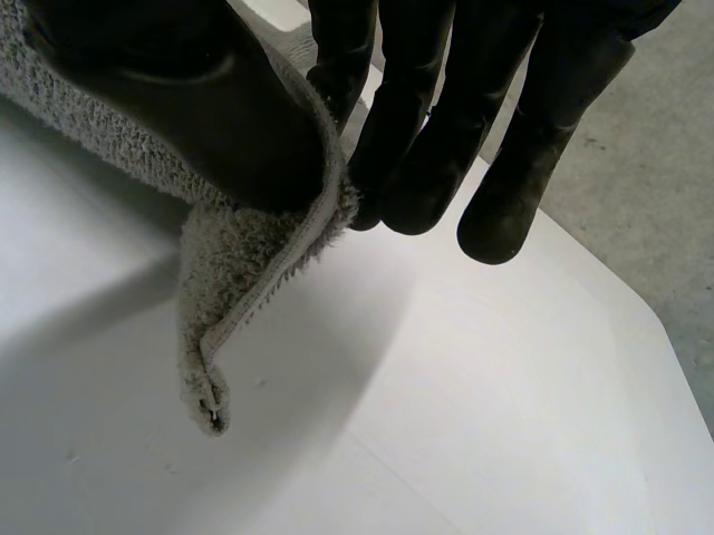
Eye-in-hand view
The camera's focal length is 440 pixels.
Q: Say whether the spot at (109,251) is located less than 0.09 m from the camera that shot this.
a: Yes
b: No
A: b: No
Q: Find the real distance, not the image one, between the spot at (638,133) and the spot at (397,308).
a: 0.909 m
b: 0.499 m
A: b: 0.499 m
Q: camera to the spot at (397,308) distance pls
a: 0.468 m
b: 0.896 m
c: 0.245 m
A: c: 0.245 m
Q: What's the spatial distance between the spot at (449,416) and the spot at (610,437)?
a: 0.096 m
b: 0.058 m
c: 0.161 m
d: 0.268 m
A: c: 0.161 m
